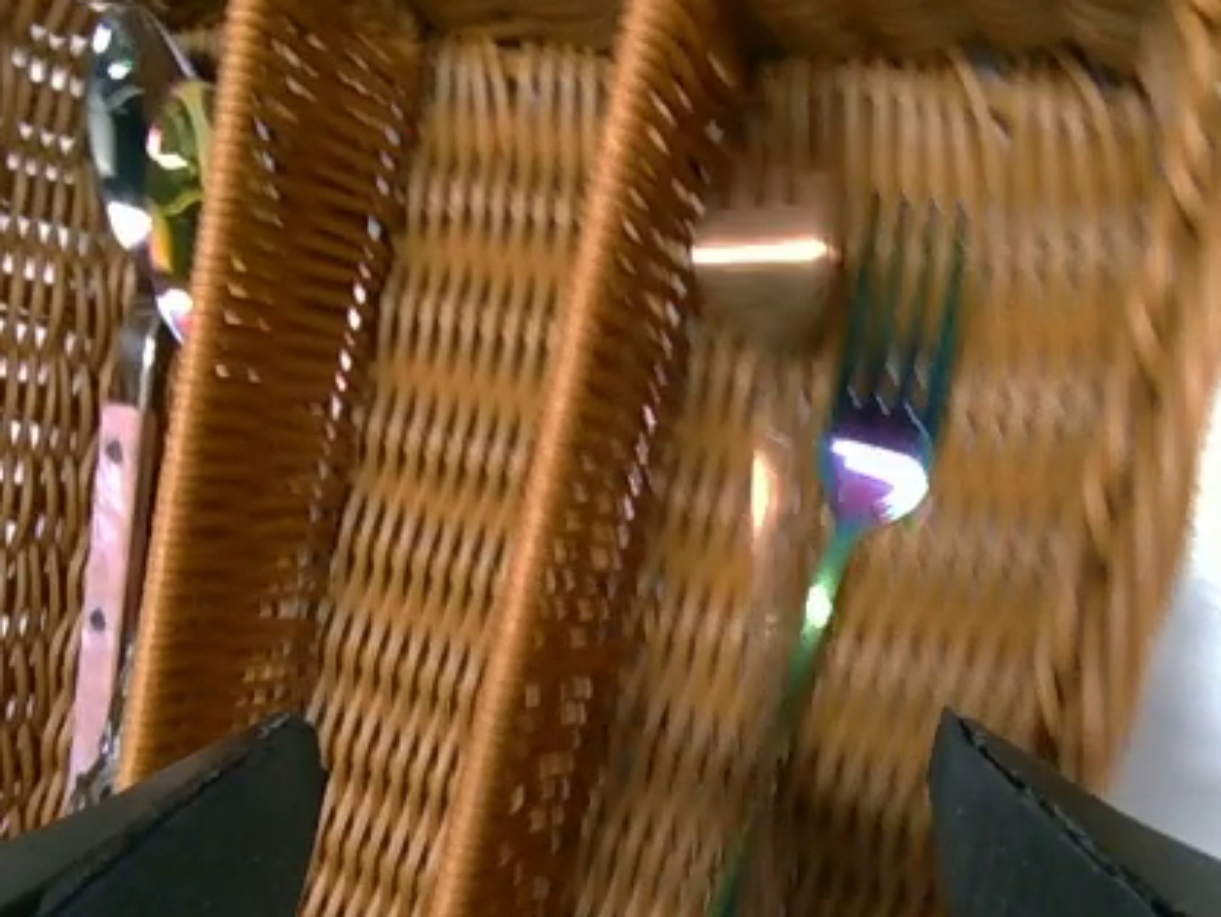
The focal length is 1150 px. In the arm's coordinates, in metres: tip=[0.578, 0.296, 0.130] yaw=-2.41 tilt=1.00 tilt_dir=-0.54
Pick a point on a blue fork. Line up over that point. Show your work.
Blue fork: at (877, 451)
Spot straight below the gripper: (832, 715)
Offset right in the picture ≈ 0.012 m
Offset up in the picture ≈ 0.051 m
Picture right, in the arm's axes = (cos(yaw), sin(yaw)) = (cos(-2.41), sin(-2.41)) = (-0.744, -0.668)
Picture up, in the arm's axes = (-sin(yaw), cos(yaw)) = (0.668, -0.744)
Move = offset right × picture right + offset up × picture up = 0.012 × (-0.744, -0.668) + 0.051 × (0.668, -0.744) = (0.025, -0.046) m
Target = tip + move = (0.578, 0.296) + (0.025, -0.046) = (0.603, 0.250) m
Length of the move = √(0.025² + (-0.046)²) = 0.052 m
Lined up before the move (within 0.02 m)? 0.052 ≥ 0.02, so no
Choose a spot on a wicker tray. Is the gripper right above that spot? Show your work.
Wicker tray: at (460, 451)
Spot straight below the gripper: (832, 715)
Offset right in the picture ≈ -0.087 m
Offset up in the picture ≈ 0.060 m
Picture right, in the arm's axes = (cos(yaw), sin(yaw)) = (cos(-2.41), sin(-2.41)) = (-0.744, -0.668)
Picture up, in the arm's axes = (-sin(yaw), cos(yaw)) = (0.668, -0.744)
Move = offset right × picture right + offset up × picture up = -0.087 × (-0.744, -0.668) + 0.060 × (0.668, -0.744) = (0.105, 0.013) m
Target = tip + move = (0.578, 0.296) + (0.105, 0.013) = (0.683, 0.309) m
Length of the move = √(0.105² + 0.013²) = 0.106 m
Lined up (within 0.02 m)? 0.106 ≥ 0.02, so no
